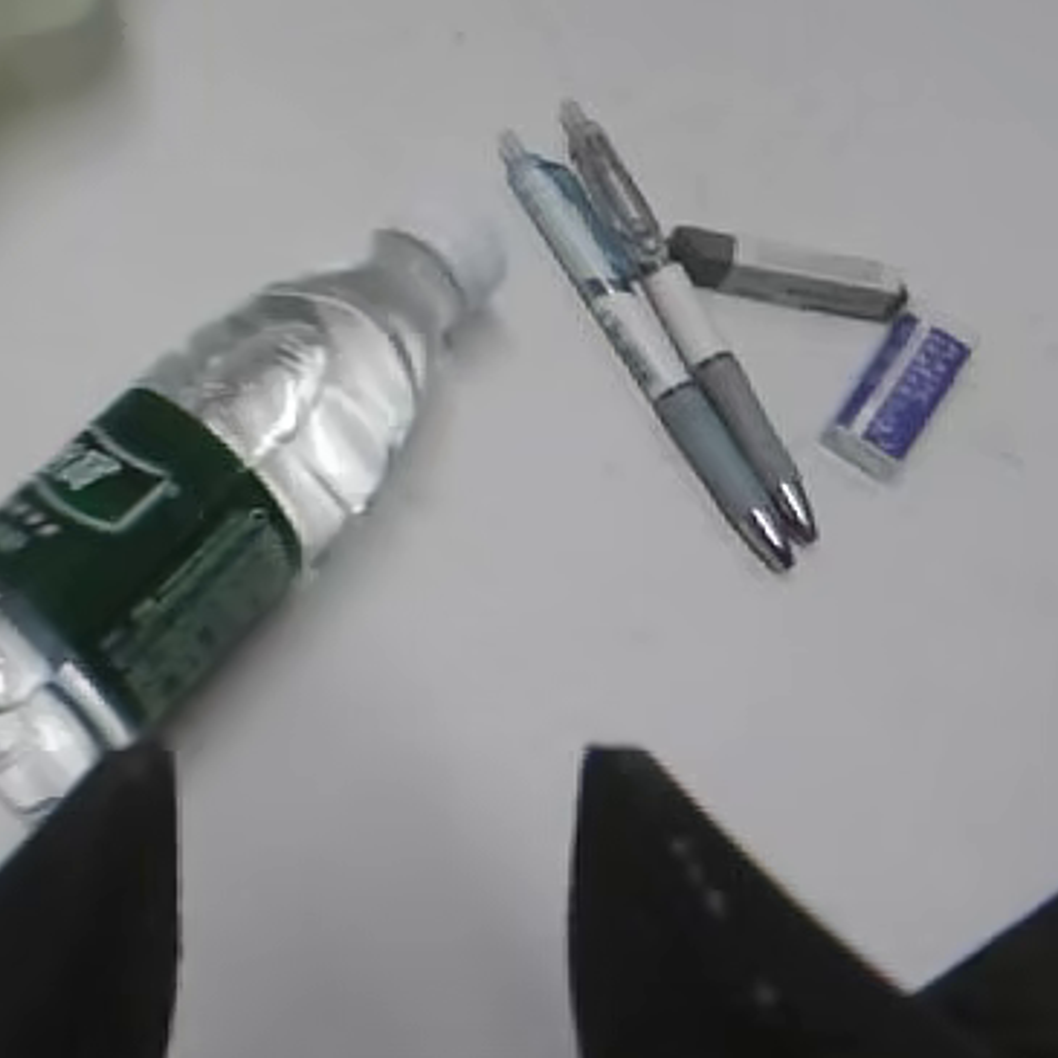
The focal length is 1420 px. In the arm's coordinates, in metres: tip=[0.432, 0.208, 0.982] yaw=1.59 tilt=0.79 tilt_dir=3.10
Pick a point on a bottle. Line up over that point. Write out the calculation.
Bottle: pixel (120, 575)
Spot straight below the gripper: (297, 1023)
Gap right in the image ~ -0.039 m
Gap up in the image ~ 0.080 m
Image right, in the arm's axes = (cos(yaw), sin(yaw)) = (cos(1.59), sin(1.59)) = (-0.019, 1.000)
Image up, in the arm's axes = (-sin(yaw), cos(yaw)) = (-1.000, -0.019)
Move = gap right * image right + gap up * image up = -0.039 * (-0.019, 1.000) + 0.080 * (-1.000, -0.019) = (-0.079, -0.041) m
Goal = tip + move = (0.432, 0.208) + (-0.079, -0.041) = (0.353, 0.167) m
Distance to move = sqrt((-0.079)**2 + (-0.041)**2) = 0.089 m
Already lined up (within 0.02 m)? 0.089 >= 0.02, so no
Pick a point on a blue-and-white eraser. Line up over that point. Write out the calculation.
Blue-and-white eraser: pixel (917, 360)
Spot straight below the gripper: (297, 1023)
Gap right in the image ~ 0.165 m
Gap up in the image ~ 0.170 m
Image right, in the arm's axes = (cos(yaw), sin(yaw)) = (cos(1.59), sin(1.59)) = (-0.019, 1.000)
Image up, in the arm's axes = (-sin(yaw), cos(yaw)) = (-1.000, -0.019)
Move = gap right * image right + gap up * image up = 0.165 * (-0.019, 1.000) + 0.170 * (-1.000, -0.019) = (-0.173, 0.162) m
Goal = tip + move = (0.432, 0.208) + (-0.173, 0.162) = (0.259, 0.370) m
Distance to move = sqrt((-0.173)**2 + 0.162**2) = 0.237 m
Already lined up (within 0.02 m)? 0.237 >= 0.02, so no
